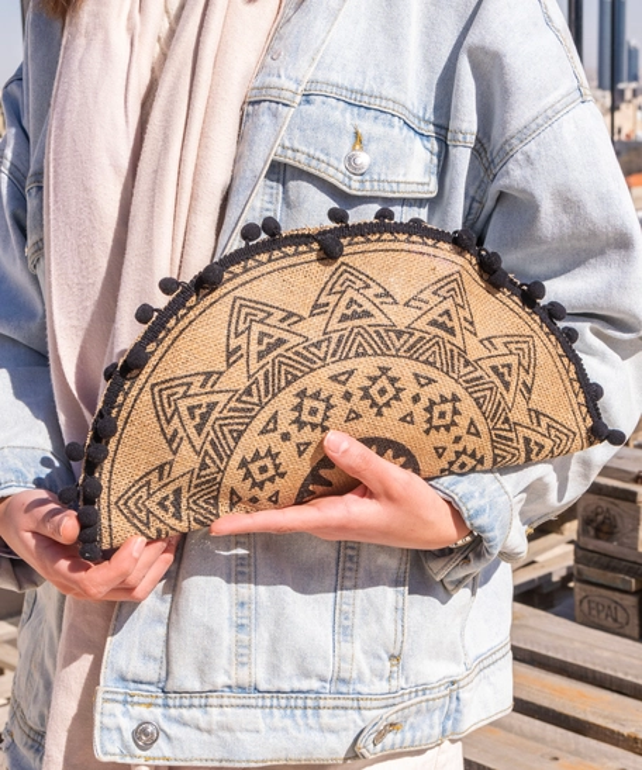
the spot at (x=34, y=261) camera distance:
116.6 centimetres
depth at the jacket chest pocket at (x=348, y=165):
105.3 centimetres
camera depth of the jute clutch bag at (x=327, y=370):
100.4 centimetres
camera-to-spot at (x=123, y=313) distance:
105.0 centimetres
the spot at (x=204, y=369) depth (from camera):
99.6 centimetres
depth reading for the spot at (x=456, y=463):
104.3 centimetres
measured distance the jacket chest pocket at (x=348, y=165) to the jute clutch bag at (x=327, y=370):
14.9 centimetres
